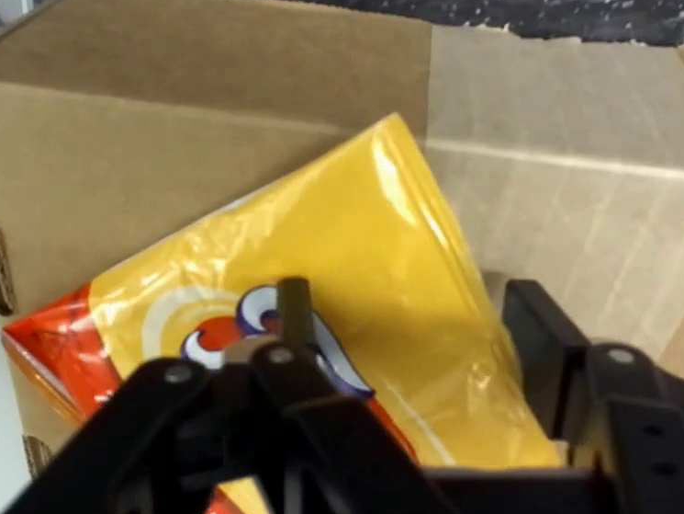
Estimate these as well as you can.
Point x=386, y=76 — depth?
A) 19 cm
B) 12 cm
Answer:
A
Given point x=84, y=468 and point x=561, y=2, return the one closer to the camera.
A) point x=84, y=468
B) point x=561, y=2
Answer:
A
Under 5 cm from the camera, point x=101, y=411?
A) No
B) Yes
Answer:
A
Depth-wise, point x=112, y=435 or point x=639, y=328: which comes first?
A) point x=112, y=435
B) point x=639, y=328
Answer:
A
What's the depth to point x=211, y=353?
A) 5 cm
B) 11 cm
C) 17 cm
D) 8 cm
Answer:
C
